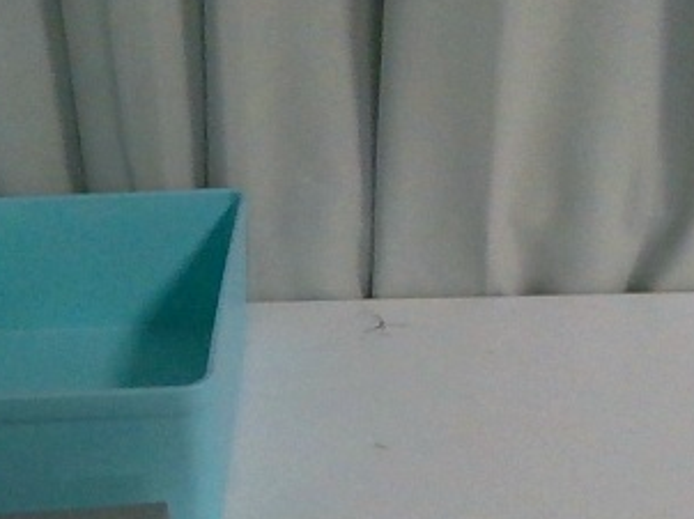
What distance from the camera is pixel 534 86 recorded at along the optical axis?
0.62m

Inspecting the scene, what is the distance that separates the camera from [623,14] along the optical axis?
601mm

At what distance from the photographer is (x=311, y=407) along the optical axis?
22.46 inches

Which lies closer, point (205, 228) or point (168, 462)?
point (168, 462)

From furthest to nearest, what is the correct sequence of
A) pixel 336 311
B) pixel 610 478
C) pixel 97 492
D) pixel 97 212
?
1. pixel 336 311
2. pixel 97 212
3. pixel 610 478
4. pixel 97 492

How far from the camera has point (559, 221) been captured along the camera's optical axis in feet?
2.22

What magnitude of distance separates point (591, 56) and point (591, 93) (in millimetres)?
25

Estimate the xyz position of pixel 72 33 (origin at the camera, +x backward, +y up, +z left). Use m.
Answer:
(-0.579, 0.140, 0.171)

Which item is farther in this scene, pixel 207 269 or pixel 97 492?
pixel 207 269

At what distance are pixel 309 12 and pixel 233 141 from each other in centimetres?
9.7

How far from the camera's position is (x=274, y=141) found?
0.63 m

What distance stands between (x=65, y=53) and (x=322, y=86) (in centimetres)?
16.9

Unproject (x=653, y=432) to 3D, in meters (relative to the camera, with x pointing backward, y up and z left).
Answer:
(-0.544, -0.104, -0.184)

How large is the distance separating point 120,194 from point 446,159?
0.22 meters

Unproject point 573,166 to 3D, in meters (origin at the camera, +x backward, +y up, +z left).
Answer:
(-0.652, 0.065, -0.159)

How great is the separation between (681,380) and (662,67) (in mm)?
210

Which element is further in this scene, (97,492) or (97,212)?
(97,212)

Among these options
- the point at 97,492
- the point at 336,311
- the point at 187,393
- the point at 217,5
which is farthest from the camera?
the point at 336,311

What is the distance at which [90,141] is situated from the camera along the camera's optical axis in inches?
24.35

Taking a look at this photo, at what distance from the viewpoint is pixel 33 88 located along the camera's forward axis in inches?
23.70

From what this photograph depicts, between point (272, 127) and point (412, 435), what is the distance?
0.23 m

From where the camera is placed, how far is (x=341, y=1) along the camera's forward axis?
1.925ft

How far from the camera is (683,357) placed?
2.029 feet
